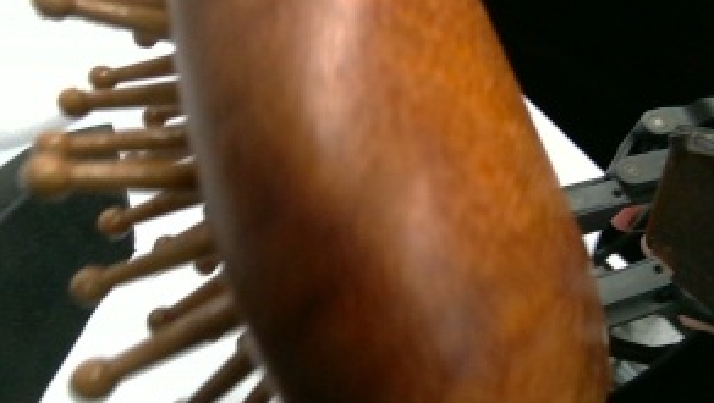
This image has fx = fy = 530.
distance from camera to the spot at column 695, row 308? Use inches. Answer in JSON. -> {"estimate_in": 6.1}
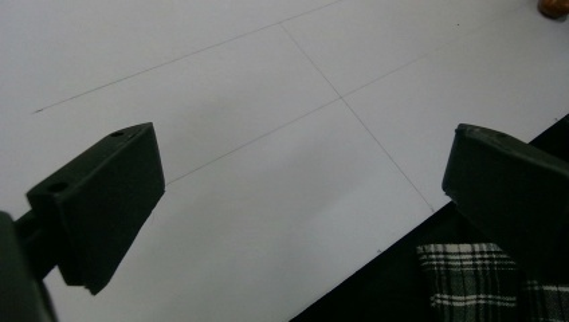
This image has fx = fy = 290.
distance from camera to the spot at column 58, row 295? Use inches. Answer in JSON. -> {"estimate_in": 6.1}
